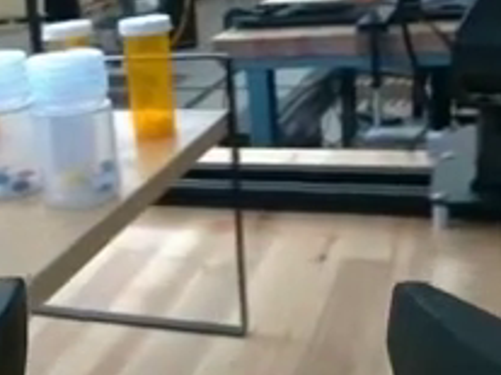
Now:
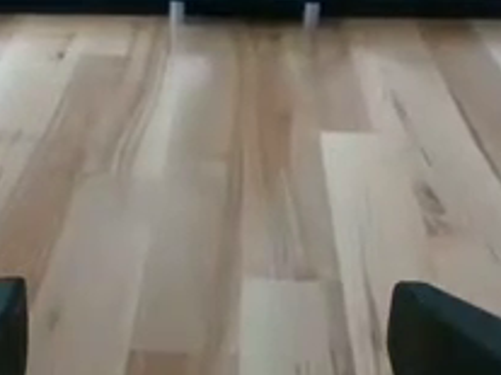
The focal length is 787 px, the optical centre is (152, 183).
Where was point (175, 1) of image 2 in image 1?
[438, 205]
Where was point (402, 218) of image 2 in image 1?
out of view
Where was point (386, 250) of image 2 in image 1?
out of view
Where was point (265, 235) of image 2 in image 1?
out of view
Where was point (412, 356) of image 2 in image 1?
on the gripper
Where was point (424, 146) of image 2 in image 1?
out of view
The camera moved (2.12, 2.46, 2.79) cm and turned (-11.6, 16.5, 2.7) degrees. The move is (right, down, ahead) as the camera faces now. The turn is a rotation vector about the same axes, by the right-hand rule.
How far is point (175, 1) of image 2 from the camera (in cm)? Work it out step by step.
Same point in image 1: (438, 205)
Lens distortion: small
Without the rotation = (438, 205) rotated by (11.6, -16.5, -2.7) degrees = (199, 39)
Shift in y = 39 − 1 = 38 px
Pixels from centre = 39 − 183 = -144 px
Depth = (focal length × move down − pixels from centre × move ahead) ÷ shift = (787 × 2.46 − (-144) × 2.79) ÷ 38 = (1936.02 − (-401.76)) ÷ 38 = 2337.78 ÷ 38 = 61.5 cm
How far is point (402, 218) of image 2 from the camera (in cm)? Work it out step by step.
Same point in image 1: out of view, so can't triangulate
Depth by eye ≈ 38.5 cm
